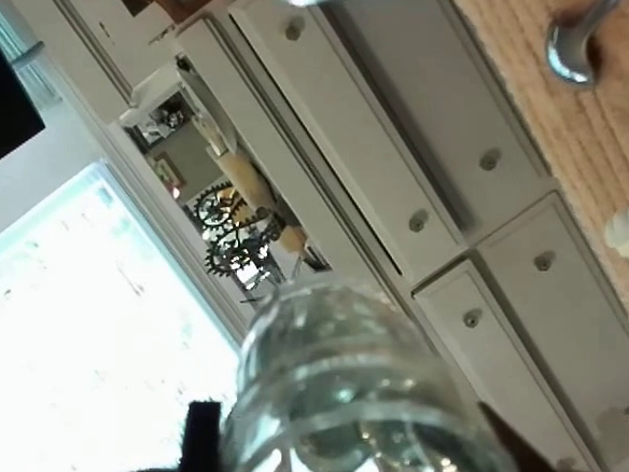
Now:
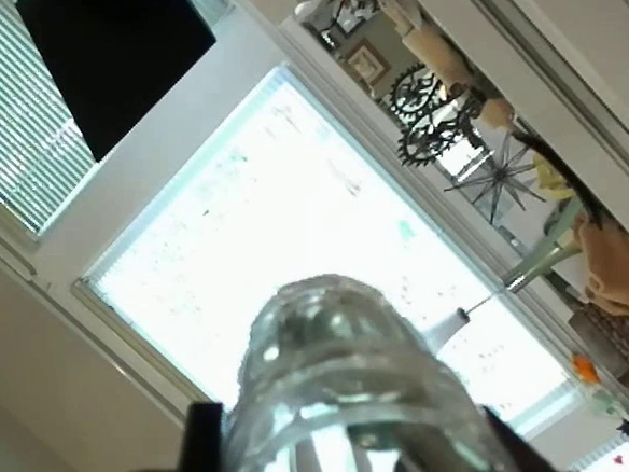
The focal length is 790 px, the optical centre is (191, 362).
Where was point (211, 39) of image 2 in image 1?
[40, 125]
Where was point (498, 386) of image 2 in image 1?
out of view
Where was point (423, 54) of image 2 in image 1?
[234, 176]
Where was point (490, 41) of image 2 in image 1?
[294, 176]
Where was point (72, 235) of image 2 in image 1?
out of view
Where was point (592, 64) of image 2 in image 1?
[377, 211]
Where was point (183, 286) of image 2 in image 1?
out of view
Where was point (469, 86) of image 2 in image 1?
[272, 212]
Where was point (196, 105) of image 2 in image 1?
[11, 184]
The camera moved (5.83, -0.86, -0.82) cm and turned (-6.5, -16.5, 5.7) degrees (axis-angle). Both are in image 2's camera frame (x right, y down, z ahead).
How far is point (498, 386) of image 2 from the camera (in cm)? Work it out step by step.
Match in image 1: out of view, so can't triangulate
Estimated depth ≈ 228.1 cm
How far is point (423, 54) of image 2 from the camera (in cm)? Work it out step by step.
Match in image 1: (234, 176)
Lens distortion: small
Corrected for the turn = (234, 176) rotated by (6.5, 16.5, -5.7) degrees = (452, 48)
Disparity in x = 452 − 423 = 29 px
Pixels from centre = 452 − 191 = 261 px
Depth = (focal length × move right − pixels from centre × move ahead) ÷ disparity = (790 × 5.83 − 261 × (-0.82)) ÷ 29 = (4605.7 − (-214.02)) ÷ 29 = 4819.72 ÷ 29 = 166.2 cm
